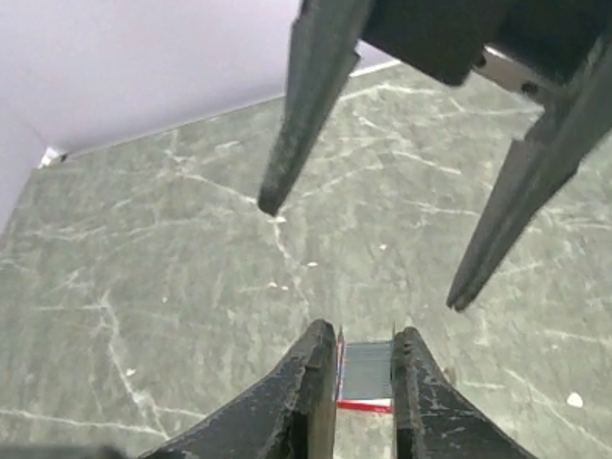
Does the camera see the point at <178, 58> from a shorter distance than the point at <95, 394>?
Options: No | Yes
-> No
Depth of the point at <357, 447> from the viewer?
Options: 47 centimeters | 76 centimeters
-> 47 centimeters
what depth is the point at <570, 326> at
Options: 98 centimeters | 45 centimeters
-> 45 centimeters
